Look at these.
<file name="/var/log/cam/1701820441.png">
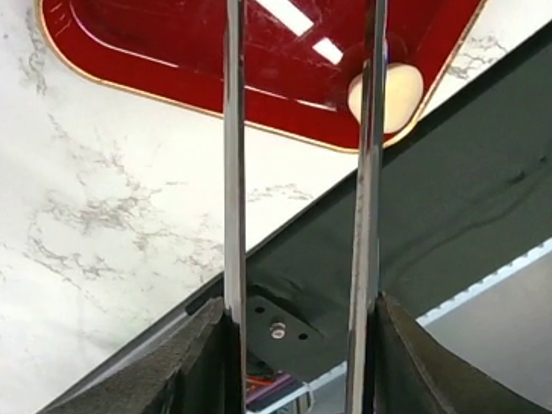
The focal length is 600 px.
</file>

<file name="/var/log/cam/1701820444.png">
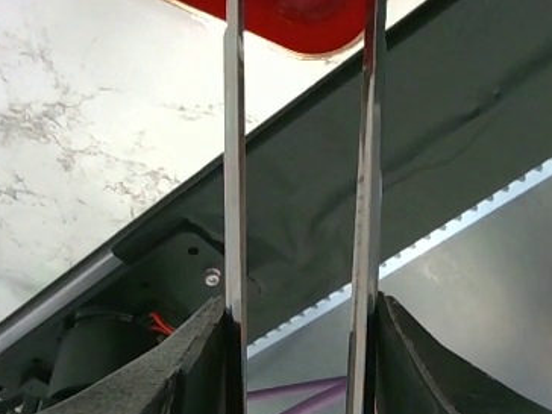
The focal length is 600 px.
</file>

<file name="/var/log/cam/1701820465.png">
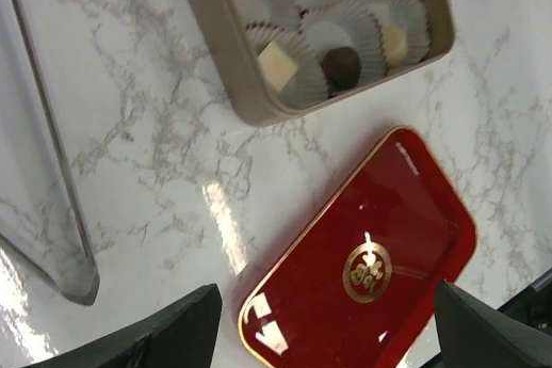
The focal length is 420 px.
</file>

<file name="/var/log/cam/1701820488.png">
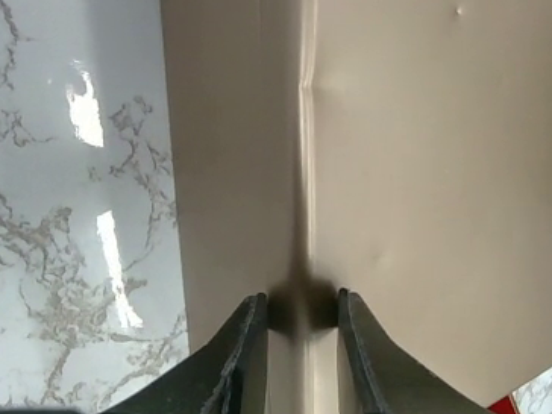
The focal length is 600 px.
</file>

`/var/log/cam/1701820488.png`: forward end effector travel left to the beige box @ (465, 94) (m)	0.041
